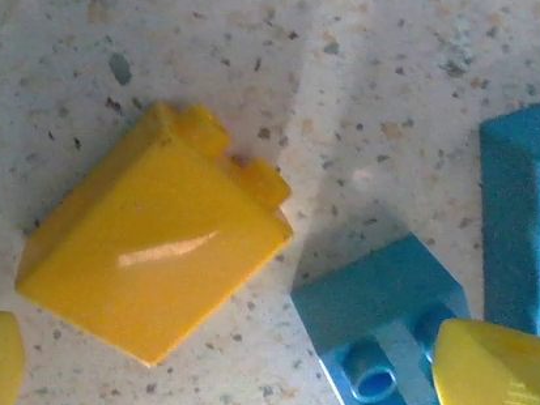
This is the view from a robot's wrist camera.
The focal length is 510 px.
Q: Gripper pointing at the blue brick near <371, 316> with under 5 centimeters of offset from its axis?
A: yes
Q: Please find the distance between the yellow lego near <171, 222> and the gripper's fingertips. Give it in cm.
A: 2.6
